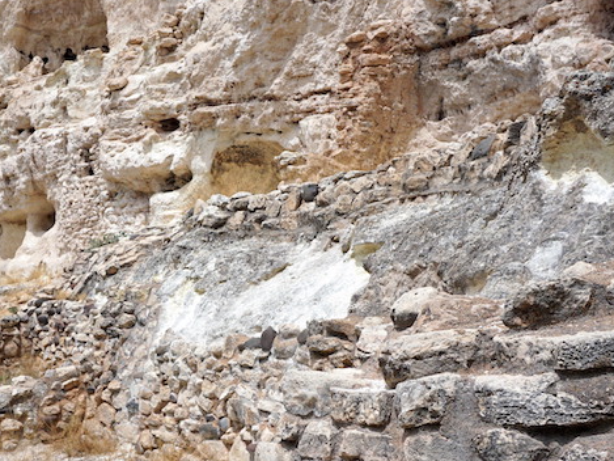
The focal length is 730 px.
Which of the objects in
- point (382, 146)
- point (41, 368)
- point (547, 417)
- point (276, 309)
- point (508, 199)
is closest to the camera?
point (547, 417)

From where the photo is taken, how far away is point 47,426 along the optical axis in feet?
24.7

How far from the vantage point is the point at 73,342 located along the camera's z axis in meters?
8.44

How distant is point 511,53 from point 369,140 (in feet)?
6.84

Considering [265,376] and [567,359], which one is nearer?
[567,359]

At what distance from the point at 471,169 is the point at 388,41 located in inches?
202

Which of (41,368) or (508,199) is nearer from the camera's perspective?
(508,199)

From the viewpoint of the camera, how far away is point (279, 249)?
7.26 metres

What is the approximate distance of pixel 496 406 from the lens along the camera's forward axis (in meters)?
2.13

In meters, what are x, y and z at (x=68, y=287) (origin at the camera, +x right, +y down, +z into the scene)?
(-3.25, 0.78, 9.56)

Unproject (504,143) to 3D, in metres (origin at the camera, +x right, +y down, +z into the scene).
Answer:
(1.45, -0.65, 5.82)

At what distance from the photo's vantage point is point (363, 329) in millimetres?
3875

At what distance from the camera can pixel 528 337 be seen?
2.26 metres

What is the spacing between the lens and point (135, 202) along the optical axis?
13227 mm

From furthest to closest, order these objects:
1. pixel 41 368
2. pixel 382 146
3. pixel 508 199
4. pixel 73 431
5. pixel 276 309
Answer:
1. pixel 382 146
2. pixel 41 368
3. pixel 73 431
4. pixel 276 309
5. pixel 508 199

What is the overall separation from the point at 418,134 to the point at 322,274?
5.05m

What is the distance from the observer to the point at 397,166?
6925 millimetres

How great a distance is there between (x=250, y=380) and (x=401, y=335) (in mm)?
3157

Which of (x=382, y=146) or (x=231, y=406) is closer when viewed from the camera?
(x=231, y=406)

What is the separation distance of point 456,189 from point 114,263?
15.1ft

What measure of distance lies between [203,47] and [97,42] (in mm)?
6840

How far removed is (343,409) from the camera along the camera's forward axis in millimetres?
2531

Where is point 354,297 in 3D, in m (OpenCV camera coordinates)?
(0.34, 0.51, 5.60)
